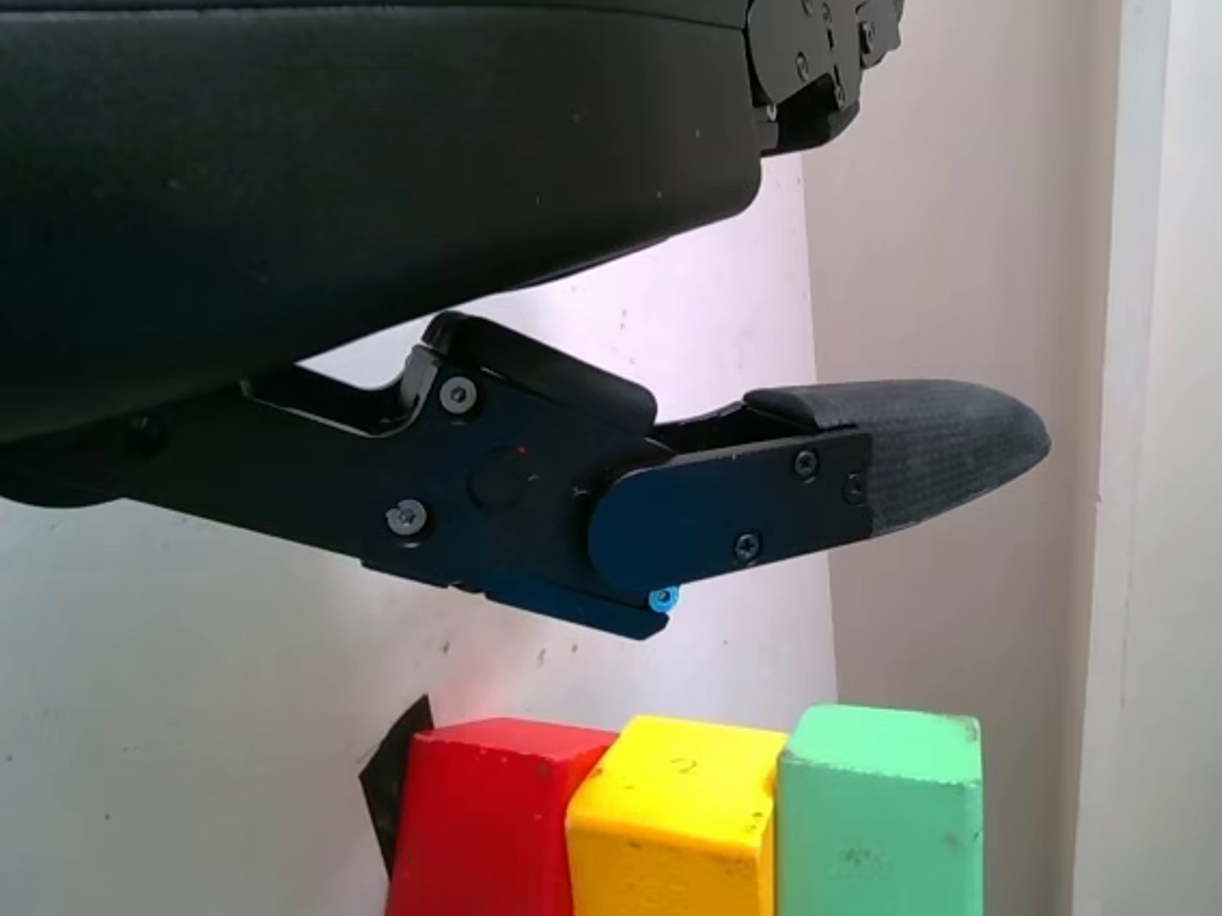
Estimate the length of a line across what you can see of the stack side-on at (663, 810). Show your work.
True size ~ 13.4 cm
Edges: (401, 810), (981, 810)
Apparent size = 981 - 401 = 580 px
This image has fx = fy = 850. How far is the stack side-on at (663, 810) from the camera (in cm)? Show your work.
Distance = focal length * true size / apparent size = 850 * 13.4 / 580 = 19.6 cm
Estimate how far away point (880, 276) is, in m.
0.56
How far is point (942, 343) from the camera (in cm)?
56.6
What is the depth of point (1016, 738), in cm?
64.8
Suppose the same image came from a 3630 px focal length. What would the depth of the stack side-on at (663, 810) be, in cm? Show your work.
Distance = focal length * true size / apparent size = 3630 * 13.4 / 580 = 83.9 cm
